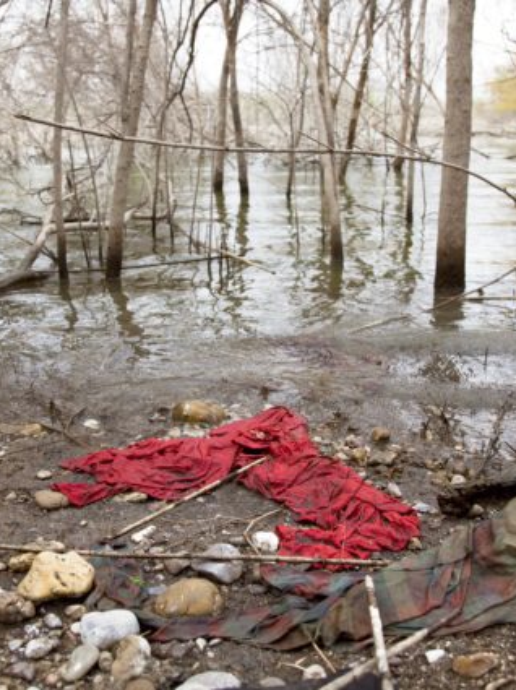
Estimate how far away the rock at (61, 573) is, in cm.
271.3
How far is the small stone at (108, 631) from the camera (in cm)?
250.6
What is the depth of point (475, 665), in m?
2.301
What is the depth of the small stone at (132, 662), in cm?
239.3
